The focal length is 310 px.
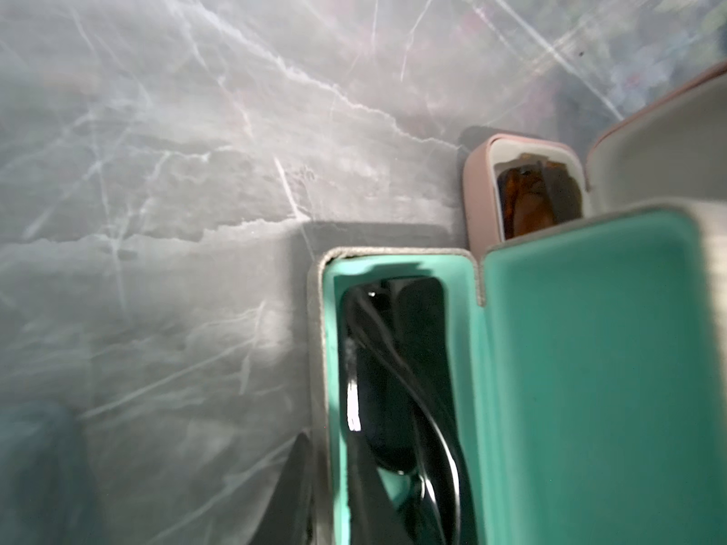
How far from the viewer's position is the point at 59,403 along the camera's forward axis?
2.96 inches

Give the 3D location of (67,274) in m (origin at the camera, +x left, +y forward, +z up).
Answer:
(0.084, 0.079, -0.001)

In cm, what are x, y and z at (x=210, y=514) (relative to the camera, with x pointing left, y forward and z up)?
(4.7, 8.8, -6.9)

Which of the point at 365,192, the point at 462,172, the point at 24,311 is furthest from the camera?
the point at 462,172

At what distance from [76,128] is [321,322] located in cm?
9.1

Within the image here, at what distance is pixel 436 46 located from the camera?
14.9 cm

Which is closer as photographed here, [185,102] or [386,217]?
[185,102]

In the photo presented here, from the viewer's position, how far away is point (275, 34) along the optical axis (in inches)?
4.48

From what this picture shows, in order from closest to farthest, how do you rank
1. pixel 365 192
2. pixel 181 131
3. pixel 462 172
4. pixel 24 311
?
pixel 24 311, pixel 181 131, pixel 365 192, pixel 462 172

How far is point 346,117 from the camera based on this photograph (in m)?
0.123

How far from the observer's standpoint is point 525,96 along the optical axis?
17.3 cm

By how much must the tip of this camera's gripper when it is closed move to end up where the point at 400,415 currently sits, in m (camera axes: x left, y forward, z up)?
(-0.019, 0.006, 0.007)

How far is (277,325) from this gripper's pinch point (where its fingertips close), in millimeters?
41

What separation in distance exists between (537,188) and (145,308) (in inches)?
6.37

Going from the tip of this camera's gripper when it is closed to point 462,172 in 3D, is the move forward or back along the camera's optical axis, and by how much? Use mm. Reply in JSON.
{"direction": "forward", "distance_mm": 51}

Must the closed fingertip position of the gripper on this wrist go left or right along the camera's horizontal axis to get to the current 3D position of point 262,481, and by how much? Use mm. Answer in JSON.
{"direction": "left", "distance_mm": 25}

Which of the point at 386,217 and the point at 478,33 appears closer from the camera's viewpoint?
the point at 386,217

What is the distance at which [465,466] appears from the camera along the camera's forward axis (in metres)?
0.103

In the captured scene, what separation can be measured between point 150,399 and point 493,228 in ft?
0.451

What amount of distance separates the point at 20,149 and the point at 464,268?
140mm

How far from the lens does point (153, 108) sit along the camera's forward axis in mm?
93

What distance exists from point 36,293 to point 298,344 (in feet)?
0.245

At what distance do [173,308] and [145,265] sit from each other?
15 millimetres

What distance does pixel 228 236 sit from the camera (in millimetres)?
99

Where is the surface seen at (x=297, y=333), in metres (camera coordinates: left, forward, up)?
(0.024, 0.106, -0.020)

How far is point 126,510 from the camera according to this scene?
7.9 cm
